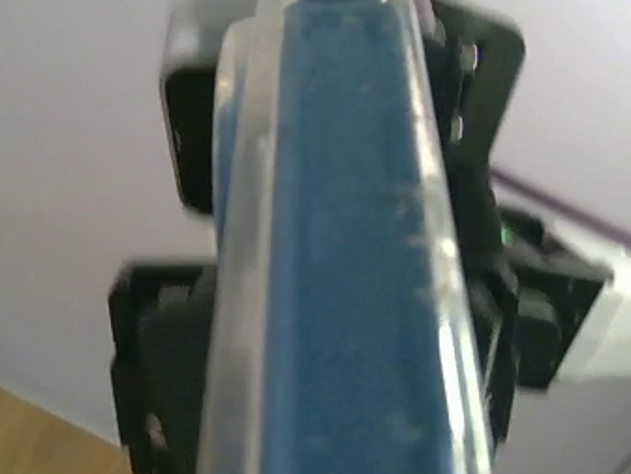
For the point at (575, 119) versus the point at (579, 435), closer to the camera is the point at (575, 119).
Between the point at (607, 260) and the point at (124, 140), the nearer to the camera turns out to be the point at (607, 260).
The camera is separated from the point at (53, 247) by 0.68 m.
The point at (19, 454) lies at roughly 0.59 m from the camera.
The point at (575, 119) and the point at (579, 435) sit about 0.33 m from each other.
